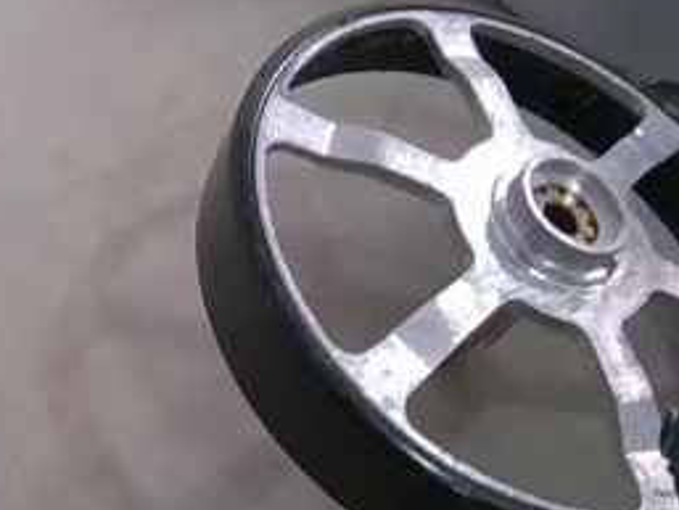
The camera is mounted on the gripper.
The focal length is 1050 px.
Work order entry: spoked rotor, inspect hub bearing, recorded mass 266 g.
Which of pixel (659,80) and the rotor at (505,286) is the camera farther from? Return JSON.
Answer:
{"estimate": "pixel (659,80)"}
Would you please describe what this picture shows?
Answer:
The picture shows a silver, spoked metal wheel-like part with a dark outer rim and a raised central hub, seen against a plain grayish surface.
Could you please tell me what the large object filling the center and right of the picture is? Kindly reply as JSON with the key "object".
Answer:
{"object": "spoked metal wheel with a dark rim"}
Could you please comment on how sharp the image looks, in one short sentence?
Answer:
The image looks somewhat soft and slightly blurry.
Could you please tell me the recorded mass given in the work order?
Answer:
It is 266 g.
